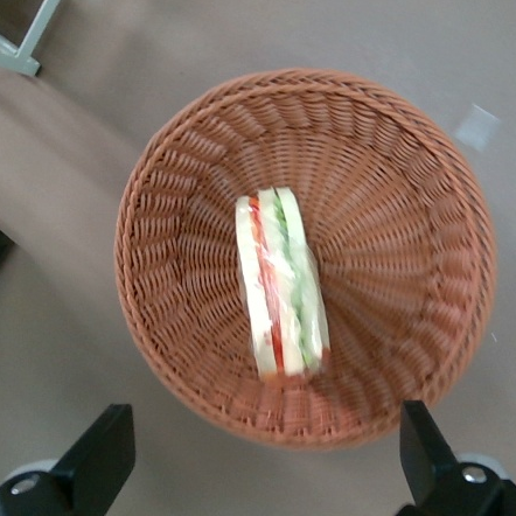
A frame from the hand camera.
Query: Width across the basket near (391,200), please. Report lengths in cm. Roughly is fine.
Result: Around 29 cm across.
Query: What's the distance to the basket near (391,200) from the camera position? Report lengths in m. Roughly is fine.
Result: The basket near (391,200) sits about 0.37 m away.
